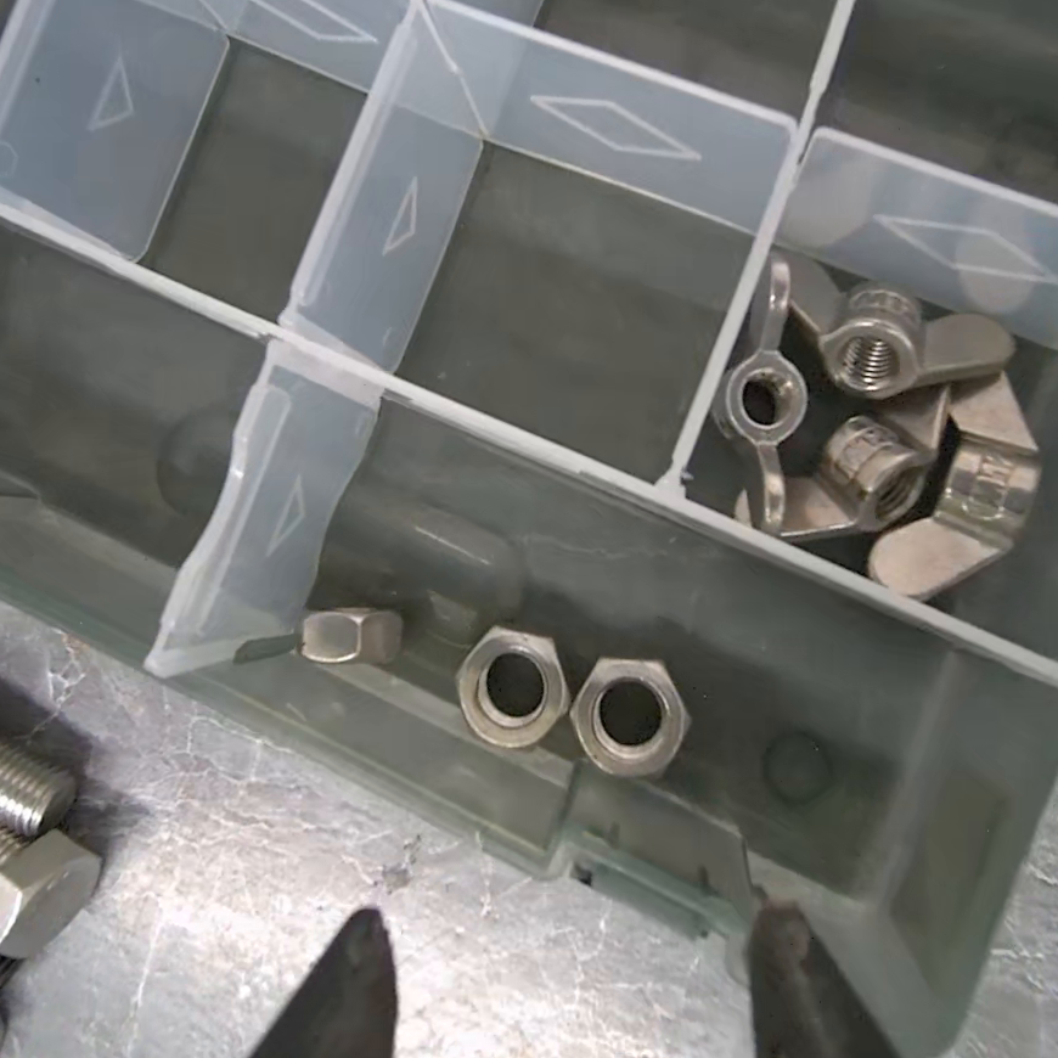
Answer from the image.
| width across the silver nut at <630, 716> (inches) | 0.9 |
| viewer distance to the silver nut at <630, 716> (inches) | 7.2 |
